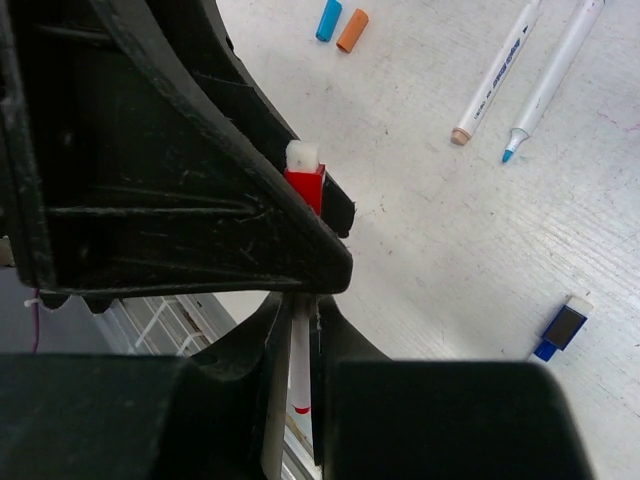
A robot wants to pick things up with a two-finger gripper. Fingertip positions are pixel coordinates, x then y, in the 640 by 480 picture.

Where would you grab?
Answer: [[528, 316], [588, 353]]

